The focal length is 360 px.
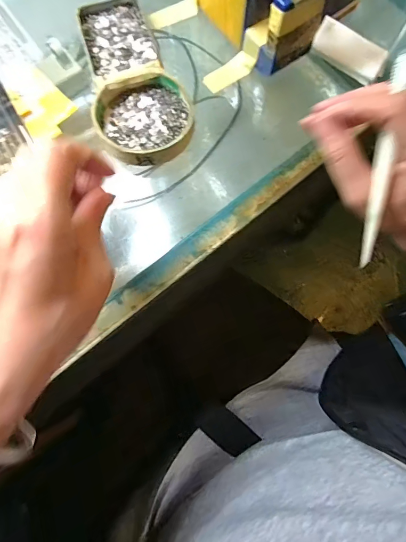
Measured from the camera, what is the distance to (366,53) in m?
0.30

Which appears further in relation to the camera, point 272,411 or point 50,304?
point 272,411

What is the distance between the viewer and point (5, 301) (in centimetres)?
17.6

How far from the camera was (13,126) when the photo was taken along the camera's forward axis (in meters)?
0.30

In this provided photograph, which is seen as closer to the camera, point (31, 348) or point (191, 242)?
point (31, 348)

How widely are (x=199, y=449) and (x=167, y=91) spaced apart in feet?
1.13

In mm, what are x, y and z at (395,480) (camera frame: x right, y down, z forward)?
(113, 119, 225)

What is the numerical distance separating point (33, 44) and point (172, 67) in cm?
23.9

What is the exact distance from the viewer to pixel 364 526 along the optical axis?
0.21 meters

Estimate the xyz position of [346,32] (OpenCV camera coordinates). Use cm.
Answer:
(13.3, -22.0, 30.2)

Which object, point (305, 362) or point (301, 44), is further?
point (305, 362)

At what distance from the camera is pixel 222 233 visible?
0.29 metres

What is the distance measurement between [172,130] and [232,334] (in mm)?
260

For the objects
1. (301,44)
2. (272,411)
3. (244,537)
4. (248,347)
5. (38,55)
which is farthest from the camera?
(248,347)

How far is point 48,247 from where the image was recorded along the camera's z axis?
170mm

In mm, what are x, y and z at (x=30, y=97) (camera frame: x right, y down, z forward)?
(-151, -154, 309)

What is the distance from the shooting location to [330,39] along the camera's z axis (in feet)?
0.99

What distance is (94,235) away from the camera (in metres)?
0.21

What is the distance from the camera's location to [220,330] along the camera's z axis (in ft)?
1.52

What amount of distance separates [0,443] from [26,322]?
5.9 centimetres

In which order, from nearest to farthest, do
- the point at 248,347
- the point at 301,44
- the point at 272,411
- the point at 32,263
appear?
the point at 32,263
the point at 301,44
the point at 272,411
the point at 248,347

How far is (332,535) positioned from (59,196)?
22.6 centimetres

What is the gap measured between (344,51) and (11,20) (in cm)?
31.2
